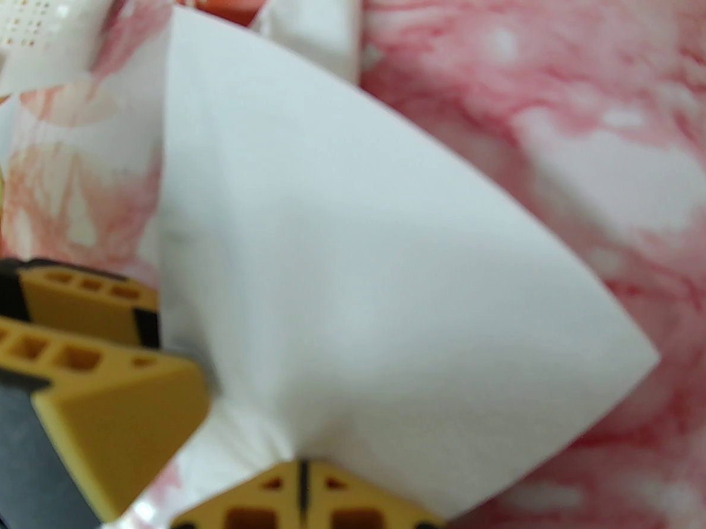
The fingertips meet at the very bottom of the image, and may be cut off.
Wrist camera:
How much do the fingers need to go left or right to get in line with the white napkin located at (381, 316), in cm? No need to be exact.
=> 1 cm to the right
